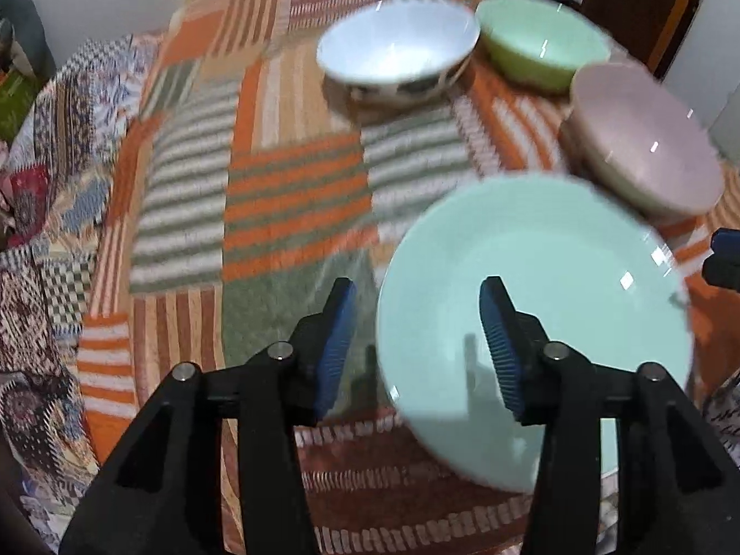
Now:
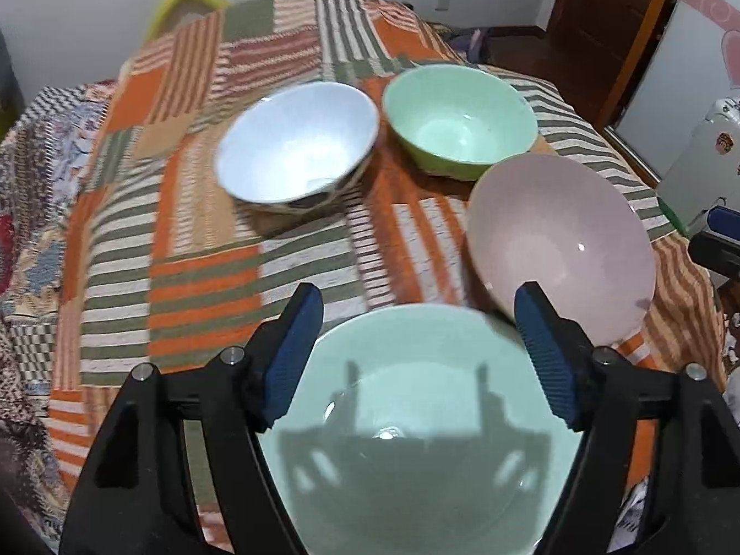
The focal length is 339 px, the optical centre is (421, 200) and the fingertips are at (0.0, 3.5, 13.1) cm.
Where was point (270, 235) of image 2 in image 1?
[368, 125]
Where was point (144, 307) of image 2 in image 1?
[220, 201]
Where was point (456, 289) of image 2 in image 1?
[560, 168]
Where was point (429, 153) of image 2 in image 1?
[525, 58]
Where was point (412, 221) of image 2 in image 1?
[511, 114]
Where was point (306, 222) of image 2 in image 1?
[407, 113]
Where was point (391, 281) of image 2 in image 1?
[501, 157]
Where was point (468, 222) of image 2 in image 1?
[564, 115]
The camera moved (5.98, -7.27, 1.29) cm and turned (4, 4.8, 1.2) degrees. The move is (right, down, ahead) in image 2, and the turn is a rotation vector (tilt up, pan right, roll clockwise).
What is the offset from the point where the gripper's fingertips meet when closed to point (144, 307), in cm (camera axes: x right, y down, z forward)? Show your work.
Match in image 1: (220, 201)
Lens distortion: too large to triangulate
Estimated depth ≈ 21.0 cm
Right of the camera ≈ -24.1 cm
Down from the camera ≈ 9.3 cm
Offset = (right, down, depth) - fingertips = (-24.1, 9.3, 21.0) - (0.0, 3.5, 13.1) = (-24.1, 5.8, 7.9) cm
Between the fingers? no
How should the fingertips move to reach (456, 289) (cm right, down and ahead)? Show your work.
Match in image 1: (560, 168)
Lens distortion: small
Corrected for the turn = (560, 168) rotated by (-4, -4.8, -1.2) degrees = (527, 190)
Shift in y = 190 - 289 = -99 px
Pixels from centre = 190 - 200 = -10 px
Depth = (focal length · move down - pixels from centre · move ahead) / shift = (339 · (-7.27) - (-10) · 1.29) / (-99) = (-2464.53 - (-12.9)) / (-99) = -2451.63 / (-99) = 24.8 cm
Right of the camera ≈ 2.6 cm
Down from the camera ≈ 6.7 cm
Offset = (right, down, depth) - fingertips = (2.6, 6.7, 24.8) - (0.0, 3.5, 13.1) = (2.6, 3.2, 11.7) cm
Between the fingers? no
